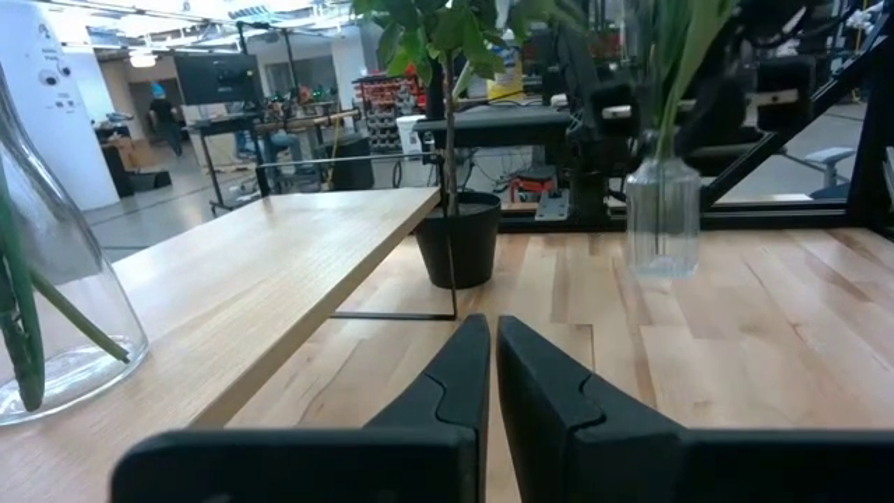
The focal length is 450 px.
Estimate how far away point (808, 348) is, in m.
0.421
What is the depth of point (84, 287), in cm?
17.8
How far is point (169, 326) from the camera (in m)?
0.236
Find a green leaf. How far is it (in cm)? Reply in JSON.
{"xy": [393, 32], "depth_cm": 43.1}
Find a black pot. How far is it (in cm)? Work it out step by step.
Pixel: (470, 228)
Edges: (416, 237), (494, 242)
Span in the image = √((494 - 416)² + (242 - 237)²) = 78 px
Real span ≈ 9.9 cm
Distance = focal length · real span / span in the image = 450 · 9.9 / 78 = 57.1 cm
